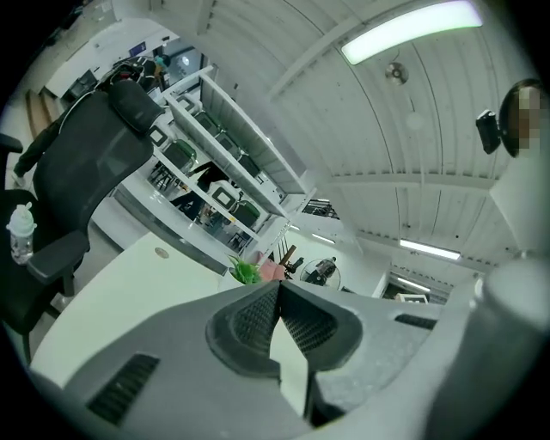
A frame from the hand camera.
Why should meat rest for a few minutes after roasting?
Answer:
Resting helps the meat keep its juices when it is cut.
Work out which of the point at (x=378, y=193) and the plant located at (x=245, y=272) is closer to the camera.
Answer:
plant located at (x=245, y=272)
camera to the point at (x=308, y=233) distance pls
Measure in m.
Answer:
6.03
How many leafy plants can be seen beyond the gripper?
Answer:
There is one leafy plant.
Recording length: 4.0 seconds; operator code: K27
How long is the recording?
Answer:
4.0 seconds
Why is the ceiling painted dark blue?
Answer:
It isn't; the ceiling is white.
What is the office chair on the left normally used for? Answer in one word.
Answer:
Sitting
